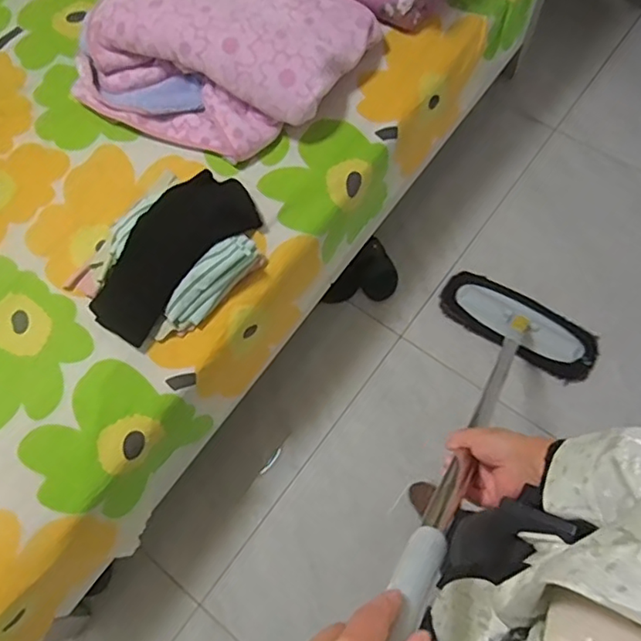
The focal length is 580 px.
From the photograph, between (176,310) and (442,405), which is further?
(442,405)

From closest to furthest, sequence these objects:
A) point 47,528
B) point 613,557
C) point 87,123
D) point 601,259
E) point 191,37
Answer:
1. point 613,557
2. point 47,528
3. point 191,37
4. point 87,123
5. point 601,259

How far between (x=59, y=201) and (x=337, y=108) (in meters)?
0.58

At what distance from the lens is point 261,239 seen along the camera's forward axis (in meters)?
1.06

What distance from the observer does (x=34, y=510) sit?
2.987 ft

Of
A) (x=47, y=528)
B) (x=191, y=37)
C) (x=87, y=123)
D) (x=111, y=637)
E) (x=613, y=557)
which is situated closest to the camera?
(x=613, y=557)

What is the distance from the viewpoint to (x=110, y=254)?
1021mm

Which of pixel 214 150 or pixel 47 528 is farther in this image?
pixel 214 150

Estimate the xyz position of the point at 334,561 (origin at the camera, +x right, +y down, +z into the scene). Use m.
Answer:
(0.030, 0.565, 1.379)

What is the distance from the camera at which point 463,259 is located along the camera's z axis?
1.67m

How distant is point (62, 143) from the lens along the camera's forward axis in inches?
46.05

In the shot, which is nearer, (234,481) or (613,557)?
(613,557)

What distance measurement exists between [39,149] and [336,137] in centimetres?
61.3

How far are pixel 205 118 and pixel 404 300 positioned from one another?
2.344 feet

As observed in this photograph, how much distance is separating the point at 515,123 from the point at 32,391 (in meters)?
1.54

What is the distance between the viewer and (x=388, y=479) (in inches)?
56.66

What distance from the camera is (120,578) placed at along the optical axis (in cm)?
133.0

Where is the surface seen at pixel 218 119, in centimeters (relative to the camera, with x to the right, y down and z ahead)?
(-19.5, -38.3, 108.9)

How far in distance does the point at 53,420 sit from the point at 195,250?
37.6 centimetres

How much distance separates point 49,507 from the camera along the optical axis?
0.91m

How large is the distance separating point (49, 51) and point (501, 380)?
4.355ft

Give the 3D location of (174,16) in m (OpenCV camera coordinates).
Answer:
(-0.275, -0.571, 1.067)

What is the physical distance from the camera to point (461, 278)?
155.2cm
